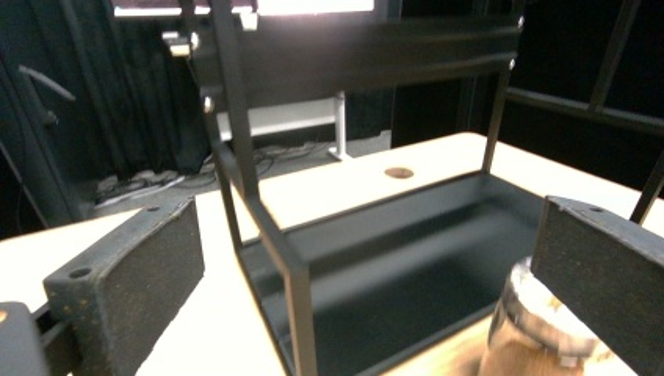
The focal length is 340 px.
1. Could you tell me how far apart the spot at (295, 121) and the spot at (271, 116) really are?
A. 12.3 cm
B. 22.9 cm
A
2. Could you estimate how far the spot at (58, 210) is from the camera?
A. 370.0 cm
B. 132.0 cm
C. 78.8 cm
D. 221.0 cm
B
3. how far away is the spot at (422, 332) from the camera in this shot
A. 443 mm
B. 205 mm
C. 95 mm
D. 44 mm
B
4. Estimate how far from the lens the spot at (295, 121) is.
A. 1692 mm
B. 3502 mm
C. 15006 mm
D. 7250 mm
A
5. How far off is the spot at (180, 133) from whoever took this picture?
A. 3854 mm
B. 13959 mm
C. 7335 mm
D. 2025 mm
D
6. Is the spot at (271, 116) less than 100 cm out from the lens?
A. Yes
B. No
B
